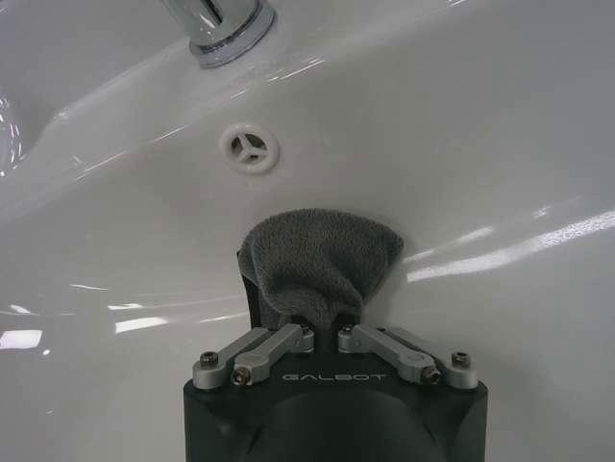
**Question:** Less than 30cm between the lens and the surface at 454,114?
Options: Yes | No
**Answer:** Yes

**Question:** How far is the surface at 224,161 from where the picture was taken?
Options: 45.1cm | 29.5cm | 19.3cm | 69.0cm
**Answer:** 19.3cm

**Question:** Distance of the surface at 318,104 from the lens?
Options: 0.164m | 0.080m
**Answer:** 0.164m

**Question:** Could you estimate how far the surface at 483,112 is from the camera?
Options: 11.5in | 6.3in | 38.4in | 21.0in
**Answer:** 6.3in

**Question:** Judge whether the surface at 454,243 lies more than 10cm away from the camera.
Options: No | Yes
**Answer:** Yes

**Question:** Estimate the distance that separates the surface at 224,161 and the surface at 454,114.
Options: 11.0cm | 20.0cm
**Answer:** 11.0cm

